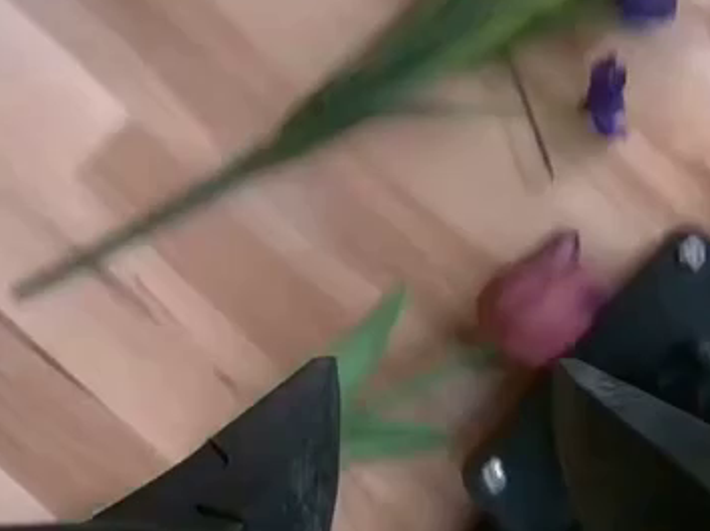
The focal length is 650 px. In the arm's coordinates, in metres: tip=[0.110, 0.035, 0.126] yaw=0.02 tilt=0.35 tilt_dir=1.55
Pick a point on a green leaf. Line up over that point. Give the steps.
Green leaf: at (363, 348)
Where the gripper would land: (415, 315)
Error right in the picture: about -0.020 m
Error up in the picture: about -0.014 m
Picture right, in the arm's axes = (cos(yaw), sin(yaw)) = (cos(0.02), sin(0.02)) = (1.000, 0.020)
Picture up, in the arm's axes = (-sin(yaw), cos(yaw)) = (-0.020, 1.000)
Move = error right * picture right + error up * picture up = -0.020 * (1.000, 0.020) + (-0.014) * (-0.020, 1.000) = (-0.020, -0.014) m
Target = tip + move = (0.110, 0.035) + (-0.020, -0.014) = (0.090, 0.021) m
Distance to move = sqrt((-0.020)^2 + (-0.014)^2) = 0.024 m
Already lined up (within 0.02 m)? 0.024 >= 0.02, so no
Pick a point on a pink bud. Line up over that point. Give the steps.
Pink bud: at (540, 300)
Where the gripper would land: (415, 315)
Error right in the picture: about 0.041 m
Error up in the picture: about 0.007 m
Picture right, in the arm's axes = (cos(yaw), sin(yaw)) = (cos(0.02), sin(0.02)) = (1.000, 0.020)
Picture up, in the arm's axes = (-sin(yaw), cos(yaw)) = (-0.020, 1.000)
Move = error right * picture right + error up * picture up = 0.041 * (1.000, 0.020) + 0.007 * (-0.020, 1.000) = (0.041, 0.008) m
Target = tip + move = (0.110, 0.035) + (0.041, 0.008) = (0.151, 0.043) m
Distance to move = sqrt(0.041^2 + 0.008^2) = 0.042 m
Already lined up (within 0.02 m)? 0.042 >= 0.02, so no
